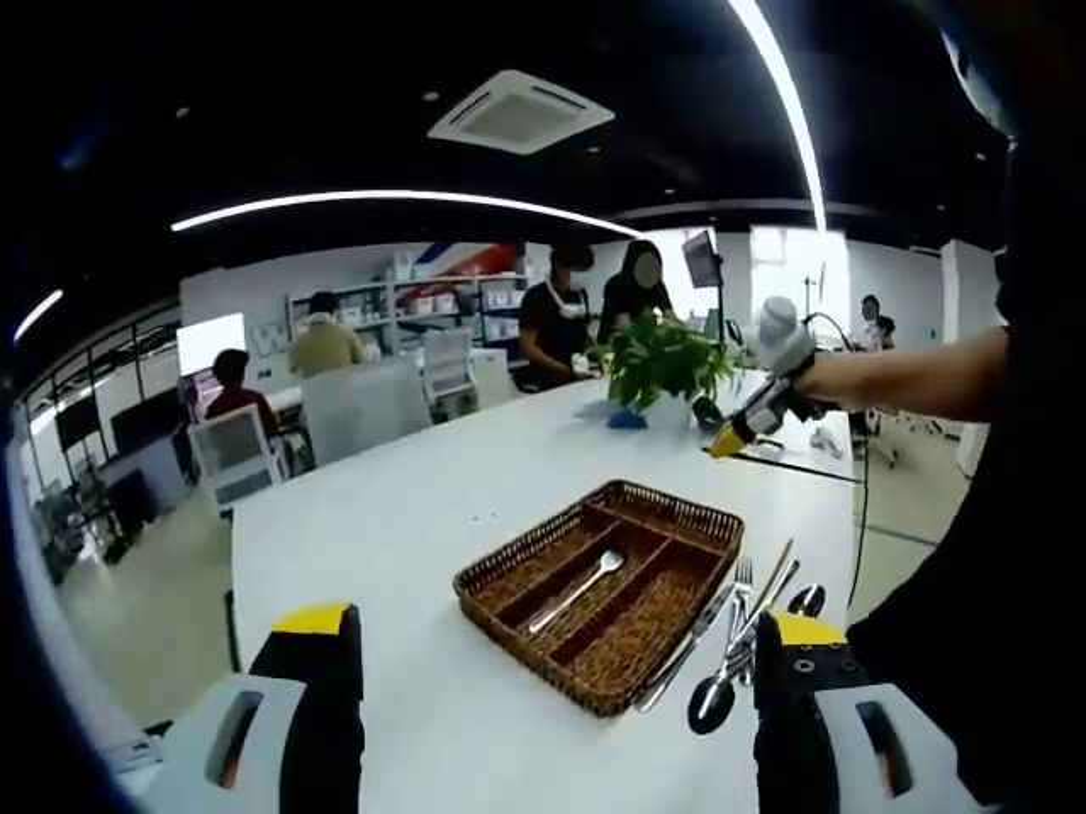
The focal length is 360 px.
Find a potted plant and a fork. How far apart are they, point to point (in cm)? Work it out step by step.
Potted plant: pixel (666, 365), depth ≈ 85.4 cm
Fork: pixel (744, 568), depth ≈ 45.0 cm
Gap in the image plane ≈ 37.4 cm
Depth gap = 85.4 - 45.0 = 40.4 cm
Total distance = √(gap in the image plane² + depth gap²) = √(37.4² + 40.4²) = 55.1 cm
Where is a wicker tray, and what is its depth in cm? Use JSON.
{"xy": [616, 635], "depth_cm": 37.1}
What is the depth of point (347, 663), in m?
0.068
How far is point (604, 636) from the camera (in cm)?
37.0
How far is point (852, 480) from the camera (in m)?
0.626
